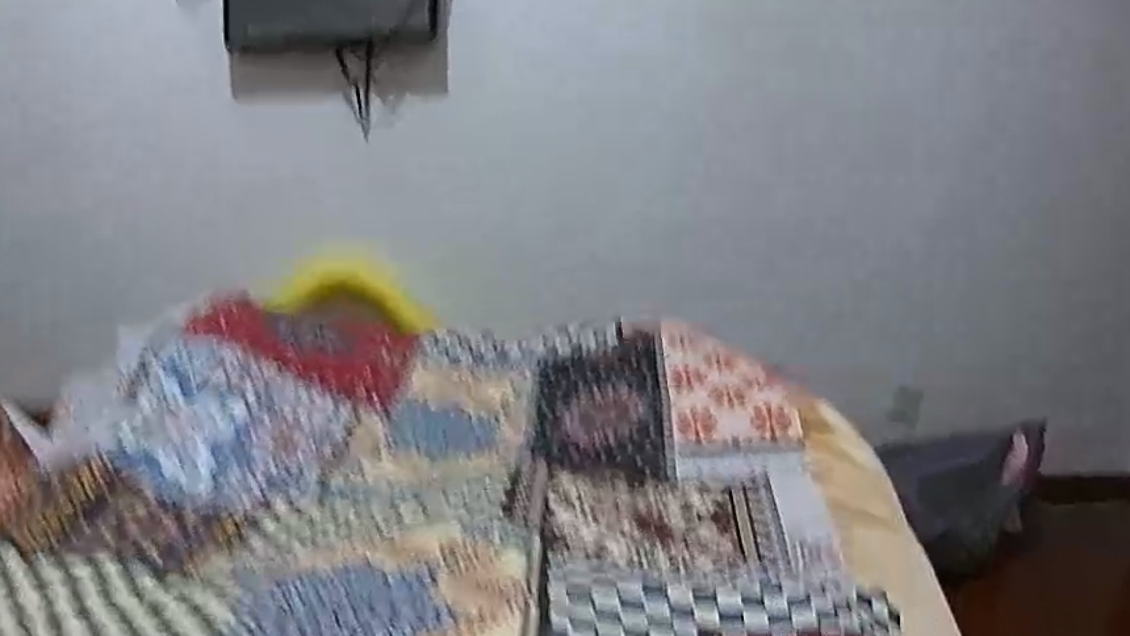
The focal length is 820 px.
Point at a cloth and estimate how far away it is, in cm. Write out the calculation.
Pixel: (599, 404)
Endpoints: (535, 408), (665, 408)
Apparent span = 665 − 535 = 130 px
Real span ≈ 13.9 cm
Distance = focal length × real span / apparent span = 820 × 13.9 / 130 = 87.7 cm
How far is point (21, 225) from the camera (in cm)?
154.5
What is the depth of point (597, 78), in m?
1.38
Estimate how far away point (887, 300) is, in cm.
150.6
